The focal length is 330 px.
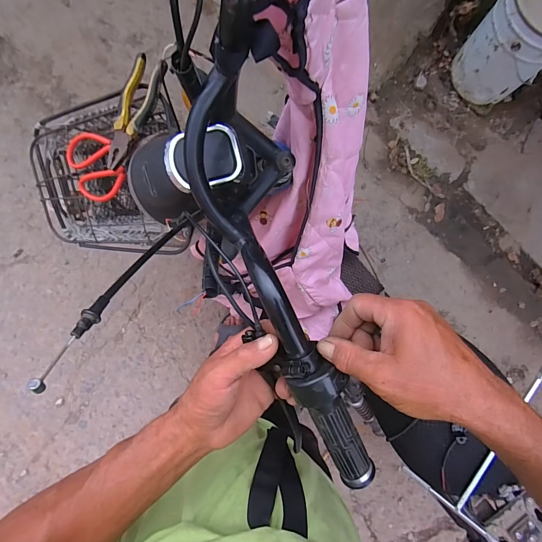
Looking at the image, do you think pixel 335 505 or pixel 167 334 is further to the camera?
pixel 167 334

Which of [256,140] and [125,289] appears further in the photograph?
[125,289]

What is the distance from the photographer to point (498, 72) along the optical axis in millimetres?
1236

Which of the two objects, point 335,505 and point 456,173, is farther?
point 456,173

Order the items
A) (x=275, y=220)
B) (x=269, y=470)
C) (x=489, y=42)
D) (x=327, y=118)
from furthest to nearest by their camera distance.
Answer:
(x=489, y=42) → (x=275, y=220) → (x=327, y=118) → (x=269, y=470)

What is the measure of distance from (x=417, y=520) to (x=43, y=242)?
1.90 m

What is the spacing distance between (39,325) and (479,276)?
1.79 meters

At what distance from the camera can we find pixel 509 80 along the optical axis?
1.26 m

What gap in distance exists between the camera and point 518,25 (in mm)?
1100

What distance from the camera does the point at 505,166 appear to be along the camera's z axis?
145.8 centimetres

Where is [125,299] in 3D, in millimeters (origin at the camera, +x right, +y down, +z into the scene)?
(-558, 111, 1295)

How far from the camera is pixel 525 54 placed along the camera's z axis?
114.6cm

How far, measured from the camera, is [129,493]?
295mm

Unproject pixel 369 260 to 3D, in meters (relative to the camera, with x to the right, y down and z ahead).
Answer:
(0.419, -0.043, 1.384)

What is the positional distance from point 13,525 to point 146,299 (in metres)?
1.06

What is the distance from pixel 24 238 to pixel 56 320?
1.100 ft

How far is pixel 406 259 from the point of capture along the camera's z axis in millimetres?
1388

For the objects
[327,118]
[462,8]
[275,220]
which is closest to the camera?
[327,118]

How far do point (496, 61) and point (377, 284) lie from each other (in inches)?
40.01

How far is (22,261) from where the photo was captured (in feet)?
4.22

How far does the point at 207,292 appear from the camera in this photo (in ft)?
1.07

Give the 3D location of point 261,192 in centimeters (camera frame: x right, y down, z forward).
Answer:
(-1.1, -10.2, 43.9)

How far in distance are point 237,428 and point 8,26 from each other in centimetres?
184.3
